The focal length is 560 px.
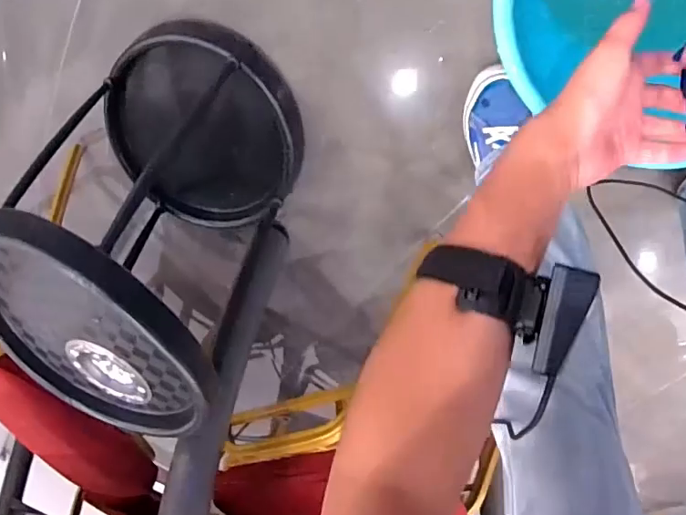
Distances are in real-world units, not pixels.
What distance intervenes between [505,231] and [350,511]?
0.607ft

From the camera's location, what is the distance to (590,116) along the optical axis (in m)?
0.32

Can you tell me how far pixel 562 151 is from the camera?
32.7 cm

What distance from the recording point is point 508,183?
32.4cm

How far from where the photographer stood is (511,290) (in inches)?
12.26

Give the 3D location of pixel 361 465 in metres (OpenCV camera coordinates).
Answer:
(0.003, 0.112, 0.297)

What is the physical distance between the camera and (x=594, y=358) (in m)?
0.56

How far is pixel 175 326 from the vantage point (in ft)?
1.80

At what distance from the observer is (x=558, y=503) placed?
1.358 feet

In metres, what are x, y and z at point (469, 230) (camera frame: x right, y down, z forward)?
(0.075, -0.016, 0.328)

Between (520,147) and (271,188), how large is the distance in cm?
60.3

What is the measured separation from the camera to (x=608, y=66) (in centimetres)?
31.4

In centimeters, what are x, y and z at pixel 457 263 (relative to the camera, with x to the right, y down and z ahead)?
(6.7, 0.4, 32.2)

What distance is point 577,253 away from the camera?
67.5 centimetres
